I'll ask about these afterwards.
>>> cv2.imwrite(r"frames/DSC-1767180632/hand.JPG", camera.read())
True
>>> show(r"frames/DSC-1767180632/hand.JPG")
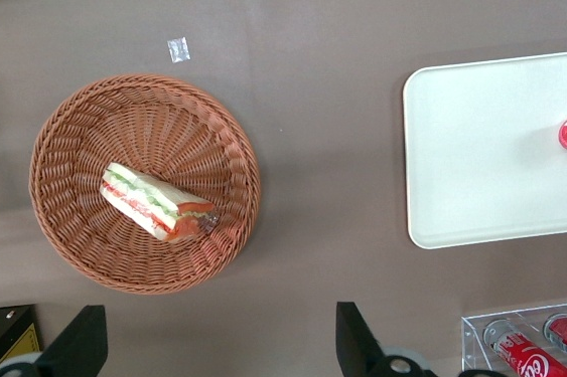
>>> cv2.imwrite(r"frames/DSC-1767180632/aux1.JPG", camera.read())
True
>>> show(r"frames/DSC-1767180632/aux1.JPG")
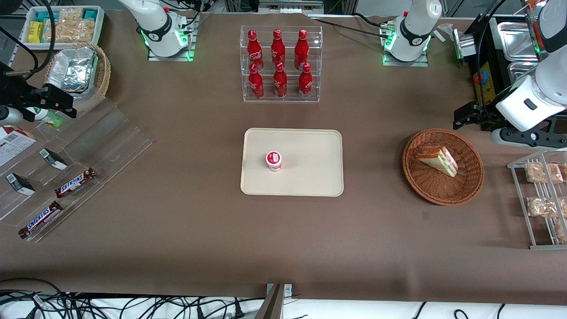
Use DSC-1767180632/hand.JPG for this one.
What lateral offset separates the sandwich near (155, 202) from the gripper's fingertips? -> It's 9.5 cm left.
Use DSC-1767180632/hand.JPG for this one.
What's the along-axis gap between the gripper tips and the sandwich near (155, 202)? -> 29.5 cm forward.
